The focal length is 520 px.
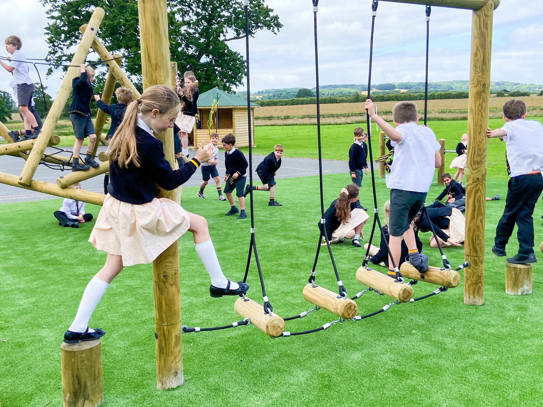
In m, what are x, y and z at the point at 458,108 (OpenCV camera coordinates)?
(19.90, -10.09, 55.04)

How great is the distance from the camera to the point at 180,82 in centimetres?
892

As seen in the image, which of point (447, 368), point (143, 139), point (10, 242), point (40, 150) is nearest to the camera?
point (143, 139)

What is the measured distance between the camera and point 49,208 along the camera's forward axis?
11.5 m

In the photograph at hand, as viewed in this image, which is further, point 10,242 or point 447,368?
point 10,242

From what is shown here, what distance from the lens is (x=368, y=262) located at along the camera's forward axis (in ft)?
21.1

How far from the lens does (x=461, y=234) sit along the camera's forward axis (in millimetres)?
7535

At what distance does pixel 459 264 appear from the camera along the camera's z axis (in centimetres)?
663

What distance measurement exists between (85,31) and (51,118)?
139cm

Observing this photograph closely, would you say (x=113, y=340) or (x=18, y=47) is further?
(x=18, y=47)

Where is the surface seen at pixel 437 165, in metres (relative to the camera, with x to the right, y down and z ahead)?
(1.53, -0.35, 4.77)

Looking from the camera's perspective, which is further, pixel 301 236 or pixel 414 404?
pixel 301 236

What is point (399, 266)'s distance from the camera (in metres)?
4.77

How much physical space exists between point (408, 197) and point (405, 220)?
0.21m

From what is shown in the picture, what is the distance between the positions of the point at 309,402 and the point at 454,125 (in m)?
49.4

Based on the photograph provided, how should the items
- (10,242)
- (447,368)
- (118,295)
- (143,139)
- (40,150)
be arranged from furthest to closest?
(10,242), (40,150), (118,295), (447,368), (143,139)

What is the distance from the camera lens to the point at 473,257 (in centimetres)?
501

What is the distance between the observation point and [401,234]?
4.69 m

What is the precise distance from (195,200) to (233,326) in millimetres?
8949

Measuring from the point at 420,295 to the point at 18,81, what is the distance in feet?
22.5

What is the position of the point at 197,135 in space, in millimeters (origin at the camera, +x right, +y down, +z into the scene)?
(-4254, -3898, 29569)

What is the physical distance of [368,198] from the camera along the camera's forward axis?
479 inches

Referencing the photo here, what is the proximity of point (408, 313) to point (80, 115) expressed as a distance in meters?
5.88
